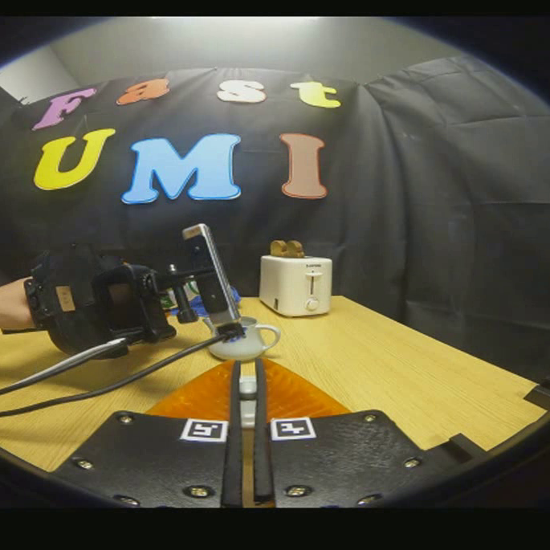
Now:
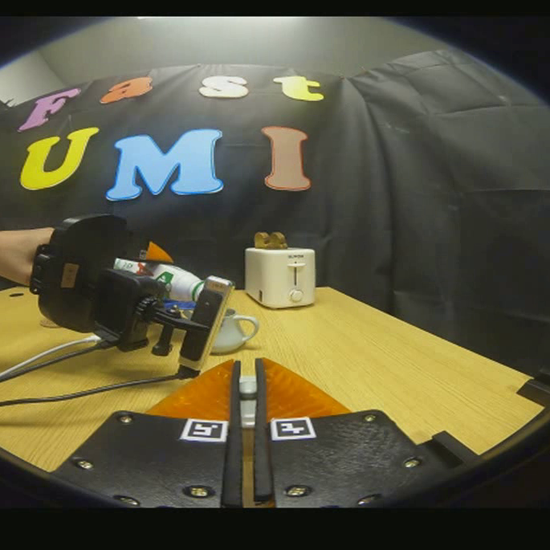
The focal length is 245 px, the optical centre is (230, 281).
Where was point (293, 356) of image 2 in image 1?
[312, 364]
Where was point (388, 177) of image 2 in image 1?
[402, 186]
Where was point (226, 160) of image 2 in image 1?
[243, 166]
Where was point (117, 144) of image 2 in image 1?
[134, 146]
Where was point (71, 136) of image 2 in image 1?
[86, 136]
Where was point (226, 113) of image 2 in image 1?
[244, 118]
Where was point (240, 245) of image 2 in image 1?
[256, 252]
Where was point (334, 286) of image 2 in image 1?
[348, 295]
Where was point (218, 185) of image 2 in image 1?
[236, 191]
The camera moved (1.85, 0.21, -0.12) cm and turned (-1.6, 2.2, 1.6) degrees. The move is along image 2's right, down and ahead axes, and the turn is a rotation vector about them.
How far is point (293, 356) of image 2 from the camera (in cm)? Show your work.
Match in image 1: (312, 364)
Lens distortion: too large to triangulate
Depth ≈ 31.8 cm
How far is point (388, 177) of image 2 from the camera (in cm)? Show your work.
Match in image 1: (402, 186)
Lens distortion: too large to triangulate
Depth ≈ 60.9 cm
